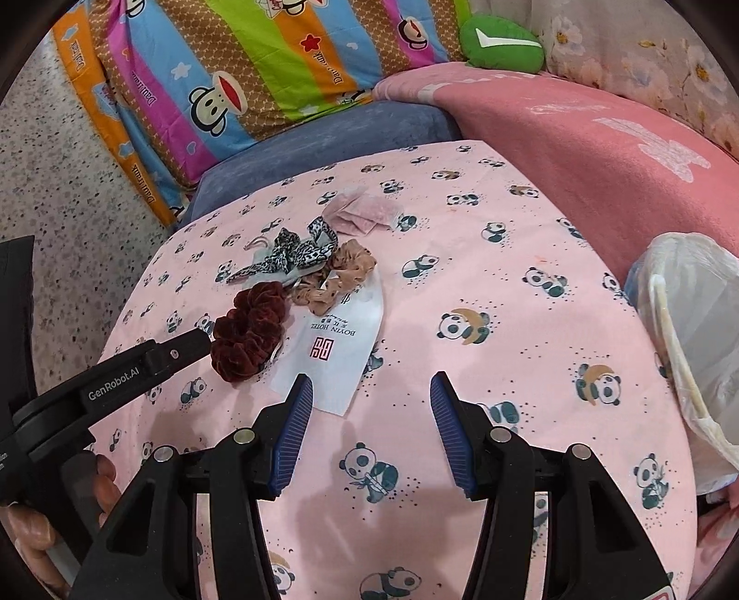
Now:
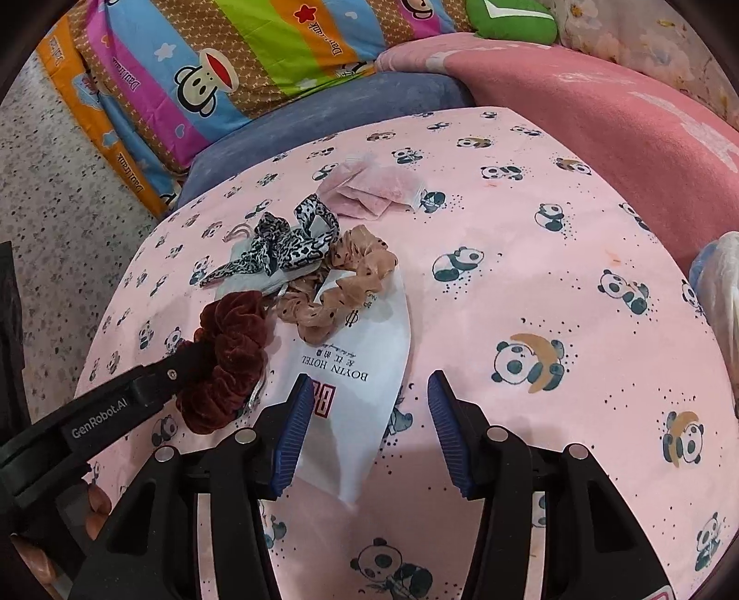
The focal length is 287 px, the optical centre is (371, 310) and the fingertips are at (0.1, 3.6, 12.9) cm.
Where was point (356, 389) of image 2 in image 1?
[347, 342]
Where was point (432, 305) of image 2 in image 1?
[400, 292]
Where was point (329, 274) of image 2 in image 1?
[330, 272]
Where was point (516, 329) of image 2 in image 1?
[455, 305]
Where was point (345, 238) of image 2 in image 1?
[342, 248]
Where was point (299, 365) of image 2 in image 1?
[309, 331]
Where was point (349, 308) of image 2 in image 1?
[345, 291]
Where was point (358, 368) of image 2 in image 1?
[349, 328]
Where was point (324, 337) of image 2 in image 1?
[326, 310]
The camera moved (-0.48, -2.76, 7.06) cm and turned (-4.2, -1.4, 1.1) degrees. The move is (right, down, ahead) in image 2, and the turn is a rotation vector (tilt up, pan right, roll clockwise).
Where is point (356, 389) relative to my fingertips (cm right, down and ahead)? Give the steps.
Match in image 1: (347, 342)
Lens distortion: small
With the camera's turn undone = (347, 342) rotated by (4.2, 1.4, -1.1) degrees = (355, 321)
Disparity in y = 321 − 389 = -68 px
Pixels from centre = 321 − 310 = 11 px
Depth = (focal length × move down − pixels from centre × move ahead) / disparity = (287 × (-2.76) − 11 × 7.06) / (-68) = (-792.12 − 77.66) / (-68) = -869.78 / (-68) = 12.8 cm
Right of the camera = (x − centre x) × depth / focal length = (356 − 371) × 12.8 / 287 = -0.7 cm
Down from the camera = (y − centre y) × depth / focal length = (389 − 310) × 12.8 / 287 = 3.5 cm
From the fingertips = (right, down, depth) − fingertips = (-0.7, 3.5, 12.8) − (0.1, 3.6, 12.9) = (-0.8, -0.1, -0.1) cm
Between the fingers? yes
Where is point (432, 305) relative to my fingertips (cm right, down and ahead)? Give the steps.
Match in image 1: (400, 292)
Lens distortion: small
With the camera's turn undone = (400, 292) rotated by (4.2, 1.4, -1.1) degrees = (407, 270)
Disparity in y = 270 − 305 = -35 px
Pixels from centre = 270 − 310 = -40 px
Depth = (focal length × move down − pixels from centre × move ahead) / disparity = (287 × (-2.76) − (-40) × 7.06) / (-35) = (-792.12 − (-282.4)) / (-35) = -509.72 / (-35) = 14.6 cm
Right of the camera = (x − centre x) × depth / focal length = (432 − 371) × 14.6 / 287 = 3.1 cm
Down from the camera = (y − centre y) × depth / focal length = (305 − 310) × 14.6 / 287 = -0.3 cm
From the fingertips = (right, down, depth) − fingertips = (3.1, -0.3, 14.6) − (0.1, 3.6, 12.9) = (3.0, -3.9, 1.7) cm
Between the fingers? no
